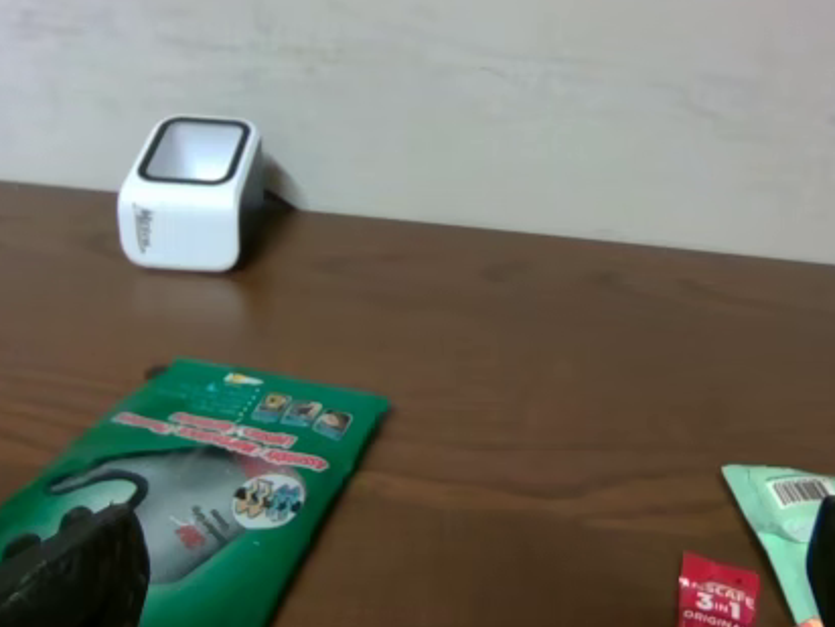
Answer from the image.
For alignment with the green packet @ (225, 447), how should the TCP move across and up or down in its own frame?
left: 11.9 cm; down: 12.0 cm
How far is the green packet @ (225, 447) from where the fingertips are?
around 25.8 cm
